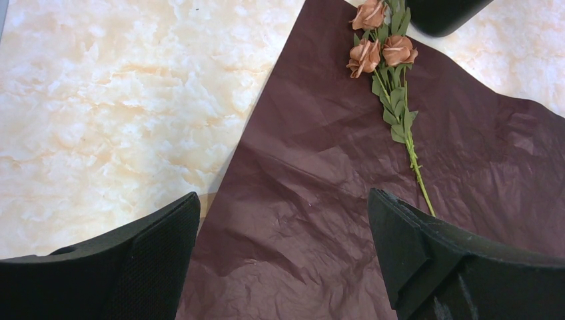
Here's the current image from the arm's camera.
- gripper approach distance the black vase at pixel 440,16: 13.5 inches
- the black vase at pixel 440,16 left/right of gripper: right
